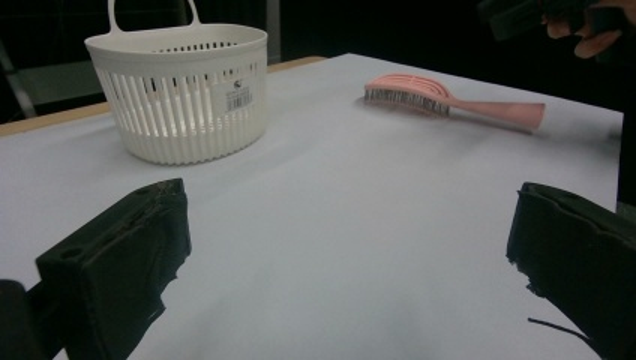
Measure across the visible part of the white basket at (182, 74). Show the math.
Actual span ≈ 13.7 cm
Edge pixels: (101, 82), (264, 82)
Span in pixels = 264 − 101 = 163 px
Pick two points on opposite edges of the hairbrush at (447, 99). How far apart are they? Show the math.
Actual span ≈ 21.7 cm
Edge pixels: (368, 84), (542, 118)
Span in pixels = √((542 − 368)² + (118 − 84)²) = 177 px
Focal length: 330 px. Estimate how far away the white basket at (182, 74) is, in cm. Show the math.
Distance = focal length × actual span / span in pixels = 330 × 13.7 / 163 = 27.7 cm
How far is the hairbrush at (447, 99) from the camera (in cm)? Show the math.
Distance = focal length × actual span / span in pixels = 330 × 21.7 / 177 = 40.5 cm
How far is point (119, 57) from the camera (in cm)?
24.2
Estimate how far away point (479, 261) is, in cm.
21.7
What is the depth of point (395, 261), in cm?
21.4
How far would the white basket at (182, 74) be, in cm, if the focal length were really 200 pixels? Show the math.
Distance = focal length × actual span / span in pixels = 200 × 13.7 / 163 = 16.8 cm
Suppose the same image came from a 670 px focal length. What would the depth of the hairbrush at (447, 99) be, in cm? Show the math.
Distance = focal length × actual span / span in pixels = 670 × 21.7 / 177 = 82.1 cm
